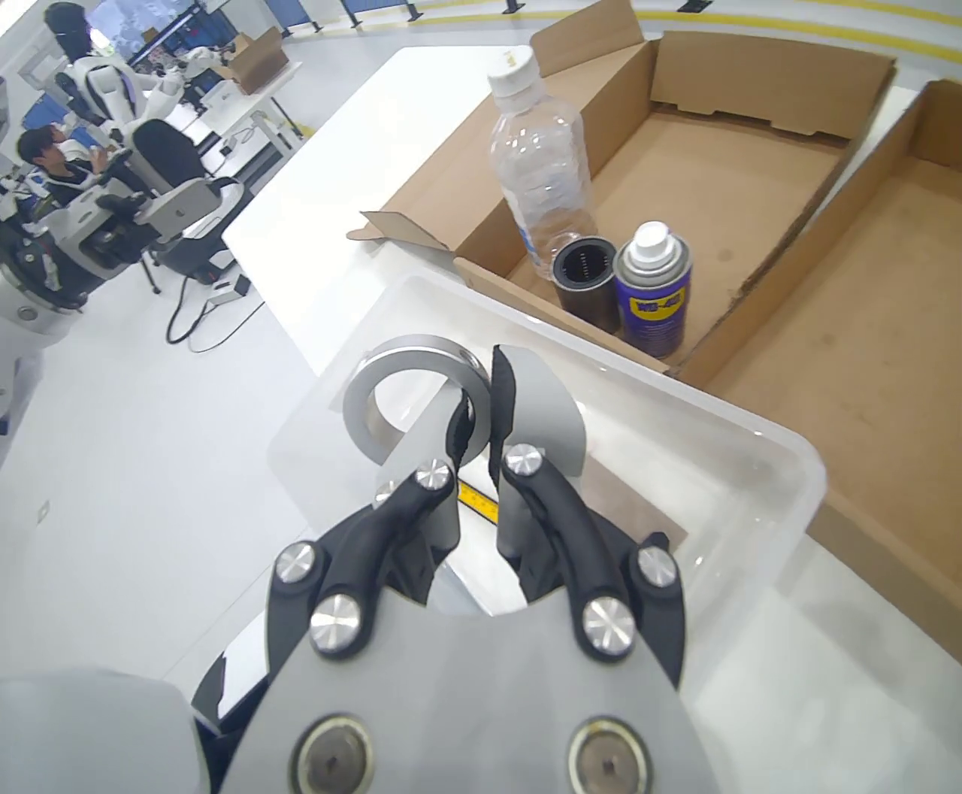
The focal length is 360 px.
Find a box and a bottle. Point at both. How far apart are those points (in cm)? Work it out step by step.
Box: at (715, 196), depth ≈ 31.5 cm
Bottle: at (539, 160), depth ≈ 23.5 cm
Gap across the image ≈ 17.5 cm
Depth gap = 31.5 - 23.5 = 8.0 cm
Straight-line distance = √(gap across the image² + depth gap²) = √(17.5² + 8.0²) = 19.2 cm
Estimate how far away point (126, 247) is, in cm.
22.8
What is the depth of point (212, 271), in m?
2.384
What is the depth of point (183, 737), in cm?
32.1
